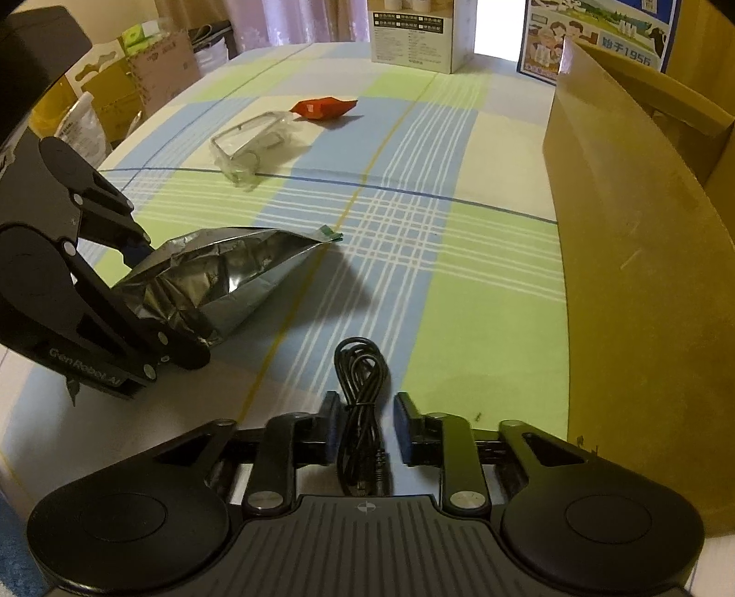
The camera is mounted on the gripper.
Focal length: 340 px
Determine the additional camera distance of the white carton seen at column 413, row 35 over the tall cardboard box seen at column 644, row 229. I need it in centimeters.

Roughly 28.4 cm

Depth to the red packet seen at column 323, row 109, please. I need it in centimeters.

Roughly 31.6 cm

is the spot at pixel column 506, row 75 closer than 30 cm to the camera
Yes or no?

No

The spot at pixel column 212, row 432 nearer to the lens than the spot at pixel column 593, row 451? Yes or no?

Yes

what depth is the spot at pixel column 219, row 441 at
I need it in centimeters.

Roughly 7.5 cm

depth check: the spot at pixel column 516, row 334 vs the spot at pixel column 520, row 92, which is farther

The spot at pixel column 520, row 92

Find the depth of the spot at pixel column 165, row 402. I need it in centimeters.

Roughly 17.6 cm

